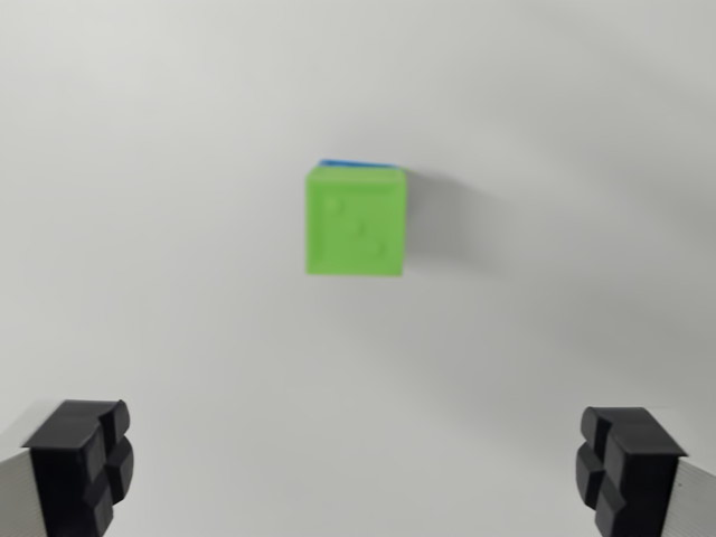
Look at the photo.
The z-distance from the camera to the surface at (392,373) is 43.9cm.
In camera coordinates, the surface at (486,503) has a depth of 47.1cm.
Measured from the camera, the surface at (519,210) is 40.6cm away.
The surface at (566,386) has a depth from the camera of 44.3cm.
From the lens, the surface at (363,492) is about 46.7cm away.
The surface at (300,225) lies at roughly 40.8cm from the camera.
Taking depth into account, the surface at (300,225) and the surface at (486,503) are 27.6cm apart.
